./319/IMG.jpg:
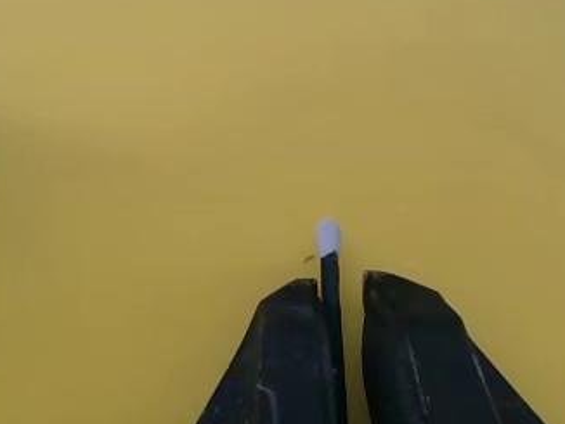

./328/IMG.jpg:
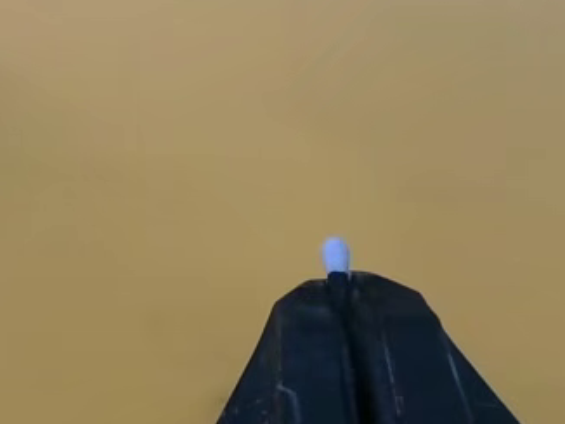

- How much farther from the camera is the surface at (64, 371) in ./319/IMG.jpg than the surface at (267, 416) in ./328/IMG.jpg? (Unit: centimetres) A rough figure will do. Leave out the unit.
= 2
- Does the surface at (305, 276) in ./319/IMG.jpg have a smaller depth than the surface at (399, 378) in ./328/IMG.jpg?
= no
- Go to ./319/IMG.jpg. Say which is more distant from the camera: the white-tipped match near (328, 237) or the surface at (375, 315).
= white-tipped match near (328, 237)
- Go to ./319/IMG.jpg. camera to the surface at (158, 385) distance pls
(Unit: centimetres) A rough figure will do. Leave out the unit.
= 9
